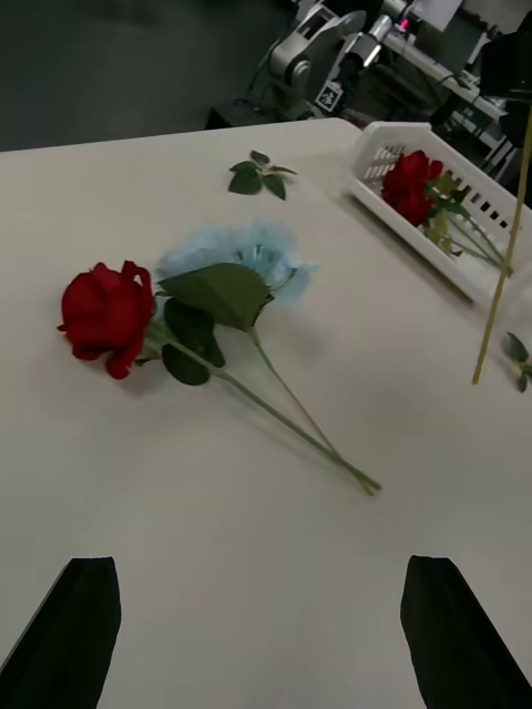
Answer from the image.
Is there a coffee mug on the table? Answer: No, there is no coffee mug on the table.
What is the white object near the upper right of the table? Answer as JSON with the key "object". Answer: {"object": "basket"}
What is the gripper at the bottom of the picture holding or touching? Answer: The gripper is not holding or touching anything.
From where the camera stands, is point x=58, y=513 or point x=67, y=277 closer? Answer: The nearer one is point x=58, y=513.
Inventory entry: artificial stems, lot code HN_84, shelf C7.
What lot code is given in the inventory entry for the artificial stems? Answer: HN_84
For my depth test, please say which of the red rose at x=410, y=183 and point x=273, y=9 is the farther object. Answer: Point x=273, y=9 sits farther back.
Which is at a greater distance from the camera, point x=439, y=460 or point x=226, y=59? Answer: Looks like point x=226, y=59.
